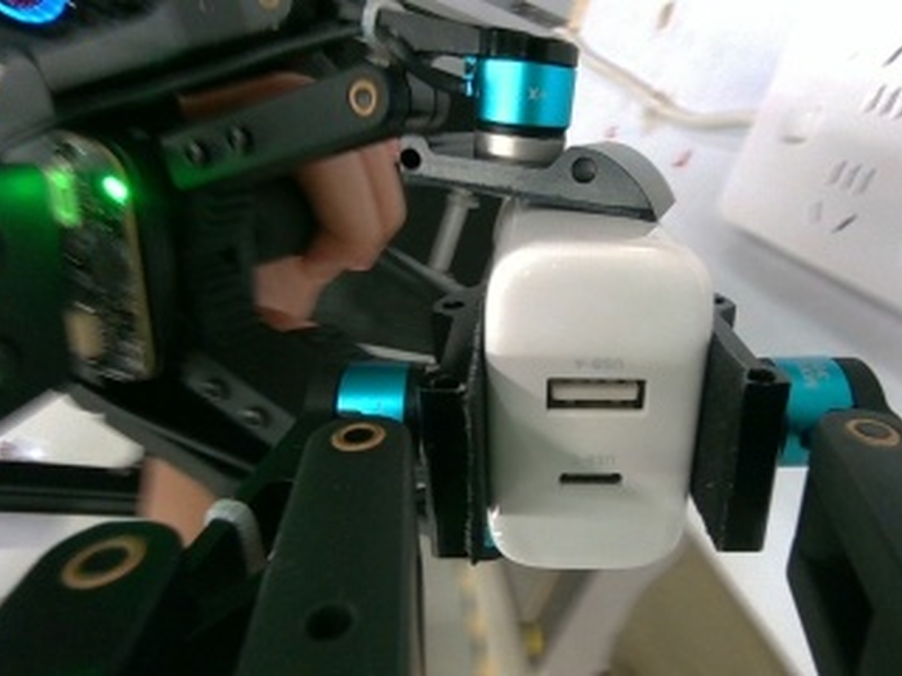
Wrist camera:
**Is a left pan the correct fix for the white charger block at <598, 299> being off-centre? Return JSON.**
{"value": "no"}

**To hold on to the white charger block at <598, 299> with a single half-width crop, which side should I cut away, left or right? Return JSON.**
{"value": "left"}

